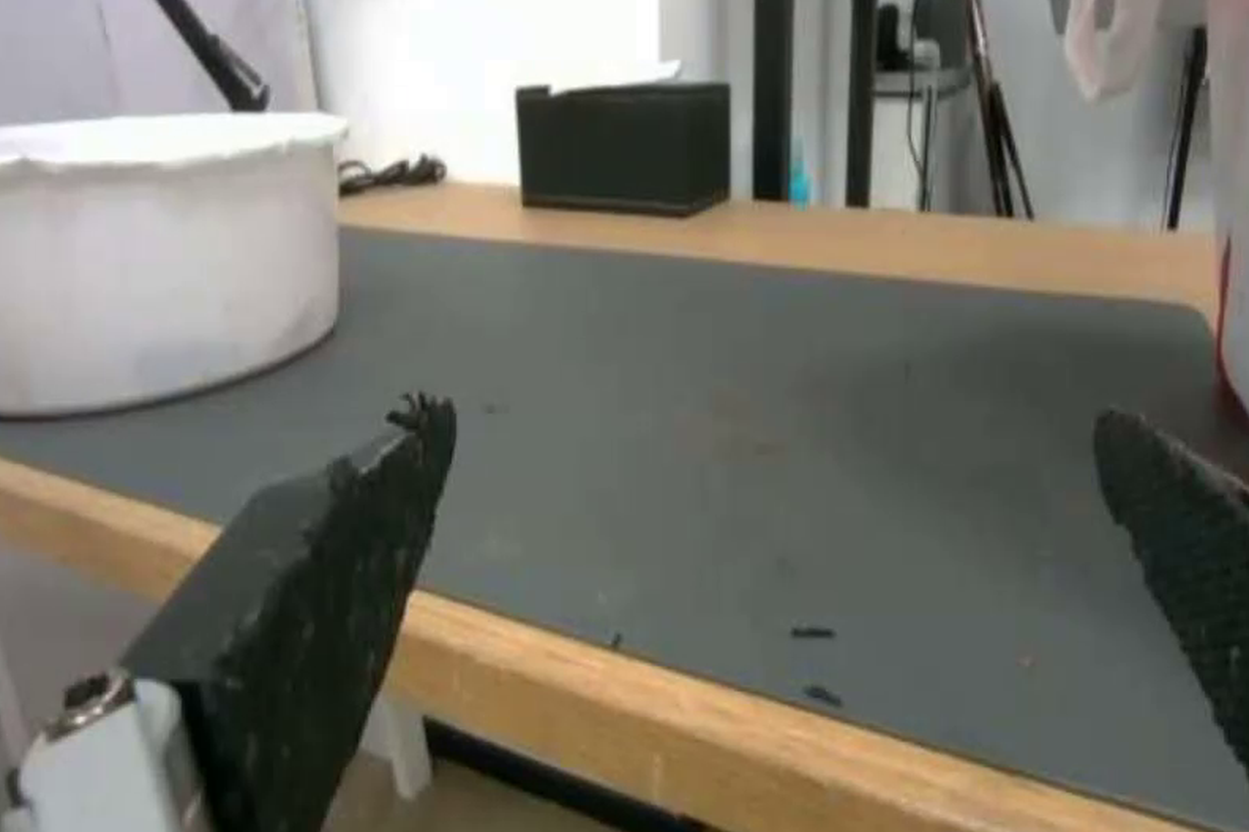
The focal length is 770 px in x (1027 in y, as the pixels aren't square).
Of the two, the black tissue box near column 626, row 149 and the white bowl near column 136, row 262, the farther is the black tissue box.
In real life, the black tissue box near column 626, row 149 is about 0.226 m long.
